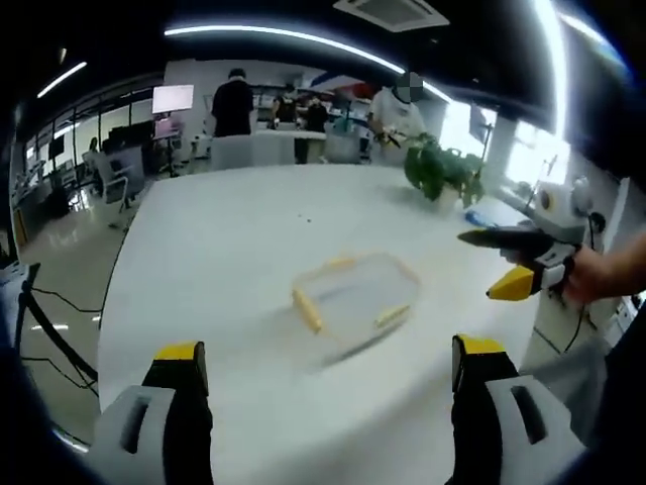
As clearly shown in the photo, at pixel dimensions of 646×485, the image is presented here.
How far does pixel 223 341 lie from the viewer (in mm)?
247

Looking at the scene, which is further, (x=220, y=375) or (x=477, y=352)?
(x=220, y=375)

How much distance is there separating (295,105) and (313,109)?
0.42 metres

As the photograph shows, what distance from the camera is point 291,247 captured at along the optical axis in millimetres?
455

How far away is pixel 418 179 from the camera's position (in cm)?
80.6

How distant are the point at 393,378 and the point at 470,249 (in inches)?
20.67

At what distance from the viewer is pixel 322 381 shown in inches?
8.84

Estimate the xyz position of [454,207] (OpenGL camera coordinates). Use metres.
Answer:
(0.609, 0.168, -0.903)

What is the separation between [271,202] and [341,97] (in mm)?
4019

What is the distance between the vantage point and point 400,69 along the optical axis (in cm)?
319.5

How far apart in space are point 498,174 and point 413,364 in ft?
14.99

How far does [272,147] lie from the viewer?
1.01 meters

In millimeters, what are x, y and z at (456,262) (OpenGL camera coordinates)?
(339, -53, -496)

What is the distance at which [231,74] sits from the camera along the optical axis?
5.169ft

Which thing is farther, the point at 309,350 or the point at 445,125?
the point at 445,125

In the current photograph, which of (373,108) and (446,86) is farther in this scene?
(446,86)

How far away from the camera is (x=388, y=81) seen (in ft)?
13.82
